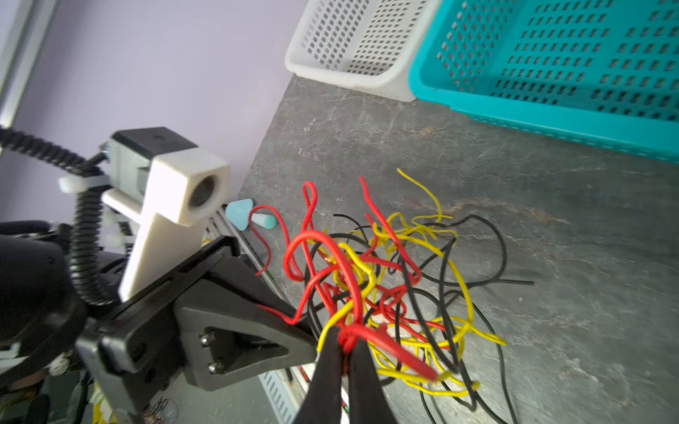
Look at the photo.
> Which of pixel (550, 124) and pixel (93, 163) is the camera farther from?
pixel (550, 124)
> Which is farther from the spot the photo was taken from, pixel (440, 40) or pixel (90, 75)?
pixel (90, 75)
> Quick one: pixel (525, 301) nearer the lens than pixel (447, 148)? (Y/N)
Y.
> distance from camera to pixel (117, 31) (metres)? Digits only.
0.431
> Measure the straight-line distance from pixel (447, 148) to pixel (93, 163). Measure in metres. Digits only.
0.331
